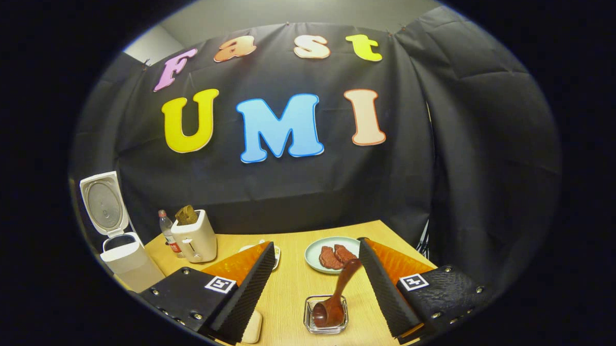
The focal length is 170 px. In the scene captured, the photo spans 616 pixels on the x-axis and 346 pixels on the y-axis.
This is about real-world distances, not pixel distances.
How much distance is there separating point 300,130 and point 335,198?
361 millimetres

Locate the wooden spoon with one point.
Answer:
(340, 289)

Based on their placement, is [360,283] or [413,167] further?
[413,167]

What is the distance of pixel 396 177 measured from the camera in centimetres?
69.8

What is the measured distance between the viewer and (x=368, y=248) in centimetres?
11.9

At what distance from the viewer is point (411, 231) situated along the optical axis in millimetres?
668

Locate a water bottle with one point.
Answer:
[165,227]

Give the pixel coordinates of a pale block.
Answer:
[253, 327]

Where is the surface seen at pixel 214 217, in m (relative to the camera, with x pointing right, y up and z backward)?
(-0.440, -0.233, -0.656)

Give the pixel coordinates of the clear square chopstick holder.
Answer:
(326, 330)

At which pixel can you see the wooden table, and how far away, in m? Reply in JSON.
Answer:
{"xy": [294, 278], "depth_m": 0.379}

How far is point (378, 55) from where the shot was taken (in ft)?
2.088

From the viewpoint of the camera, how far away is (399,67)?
0.629 m

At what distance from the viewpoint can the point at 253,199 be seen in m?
0.666

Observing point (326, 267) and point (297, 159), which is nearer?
point (326, 267)

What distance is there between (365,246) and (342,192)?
581mm

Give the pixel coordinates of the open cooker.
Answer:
[124, 253]

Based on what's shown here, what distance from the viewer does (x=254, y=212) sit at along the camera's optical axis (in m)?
0.673

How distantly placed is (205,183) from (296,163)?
431 millimetres

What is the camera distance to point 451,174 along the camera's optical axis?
523mm

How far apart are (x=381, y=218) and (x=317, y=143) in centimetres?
51.2

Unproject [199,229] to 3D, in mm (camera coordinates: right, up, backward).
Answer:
(-362, -209, -424)
